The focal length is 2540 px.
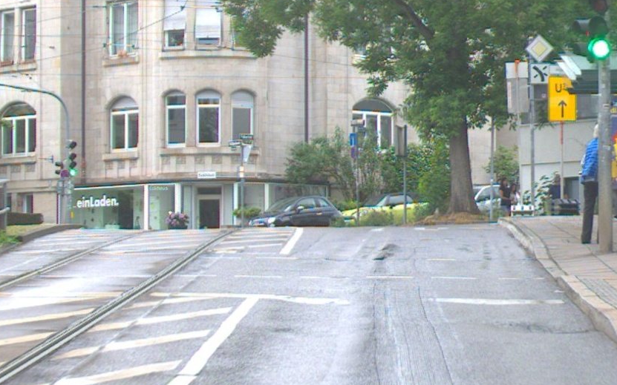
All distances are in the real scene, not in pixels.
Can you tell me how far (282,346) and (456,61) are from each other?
5297 cm

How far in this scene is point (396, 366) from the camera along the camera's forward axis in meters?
16.5

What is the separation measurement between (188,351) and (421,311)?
4.93 metres

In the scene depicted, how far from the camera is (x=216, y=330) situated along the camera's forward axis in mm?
19281

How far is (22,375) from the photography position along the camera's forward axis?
1535 cm

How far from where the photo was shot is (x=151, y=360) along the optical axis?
16.7m

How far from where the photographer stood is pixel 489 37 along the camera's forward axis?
6877cm

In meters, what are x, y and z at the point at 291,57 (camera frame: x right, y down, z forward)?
(-0.53, -4.20, 79.81)

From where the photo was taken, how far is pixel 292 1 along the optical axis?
7660 cm

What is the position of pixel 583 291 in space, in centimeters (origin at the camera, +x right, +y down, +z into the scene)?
(270, 97, 2487)

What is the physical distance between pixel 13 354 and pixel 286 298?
257 inches

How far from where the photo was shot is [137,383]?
14845 millimetres

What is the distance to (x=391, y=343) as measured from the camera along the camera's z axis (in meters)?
18.4

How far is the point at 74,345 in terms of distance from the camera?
17.9 metres

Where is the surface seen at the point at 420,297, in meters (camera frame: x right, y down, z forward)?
(1.04, 0.98, 23.60)
